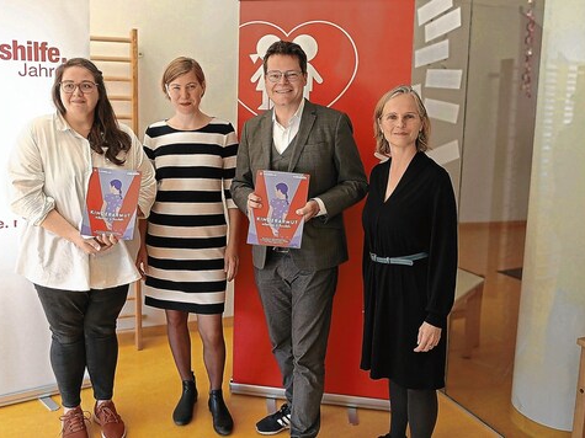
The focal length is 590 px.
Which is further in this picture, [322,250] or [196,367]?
[196,367]

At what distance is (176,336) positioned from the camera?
293 cm

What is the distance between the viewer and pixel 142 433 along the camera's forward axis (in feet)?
9.39

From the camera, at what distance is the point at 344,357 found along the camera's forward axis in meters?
3.12

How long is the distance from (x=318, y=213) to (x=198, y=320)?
94 centimetres

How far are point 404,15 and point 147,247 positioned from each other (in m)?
1.65

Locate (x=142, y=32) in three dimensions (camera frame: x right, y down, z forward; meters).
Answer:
(-0.96, -1.20, 3.73)

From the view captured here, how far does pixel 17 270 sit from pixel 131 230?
0.54 meters

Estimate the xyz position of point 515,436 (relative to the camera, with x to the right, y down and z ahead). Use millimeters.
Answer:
(1108, 1081, 2949)

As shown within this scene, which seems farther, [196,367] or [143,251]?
[196,367]

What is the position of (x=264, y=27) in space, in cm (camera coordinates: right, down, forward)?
(-14, -95, 290)

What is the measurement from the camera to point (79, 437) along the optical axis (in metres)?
2.71

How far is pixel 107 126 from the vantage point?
2494mm

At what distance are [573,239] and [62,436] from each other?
2526 mm

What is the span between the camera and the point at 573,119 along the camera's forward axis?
8.44 feet

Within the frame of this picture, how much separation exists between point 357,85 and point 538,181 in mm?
959

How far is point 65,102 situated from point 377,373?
5.53 ft

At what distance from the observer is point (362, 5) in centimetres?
280

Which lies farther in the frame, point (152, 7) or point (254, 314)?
point (152, 7)

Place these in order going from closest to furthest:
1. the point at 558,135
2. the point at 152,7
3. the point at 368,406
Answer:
the point at 558,135 → the point at 368,406 → the point at 152,7

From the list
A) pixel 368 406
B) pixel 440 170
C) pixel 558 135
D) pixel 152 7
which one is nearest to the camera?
pixel 440 170

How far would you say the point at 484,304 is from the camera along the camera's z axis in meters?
3.43

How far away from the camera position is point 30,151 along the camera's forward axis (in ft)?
7.75
